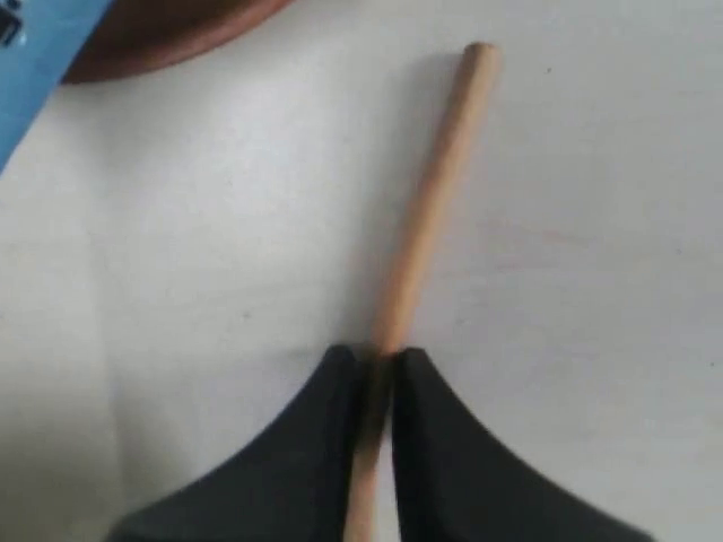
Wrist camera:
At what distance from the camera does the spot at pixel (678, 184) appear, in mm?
About 110 mm
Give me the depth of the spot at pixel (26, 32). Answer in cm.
About 6.7 cm
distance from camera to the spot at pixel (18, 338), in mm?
About 123 mm
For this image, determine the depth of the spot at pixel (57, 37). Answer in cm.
About 6.9 cm
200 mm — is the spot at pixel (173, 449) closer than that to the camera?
Yes
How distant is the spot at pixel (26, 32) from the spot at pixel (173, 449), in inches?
About 3.7 in
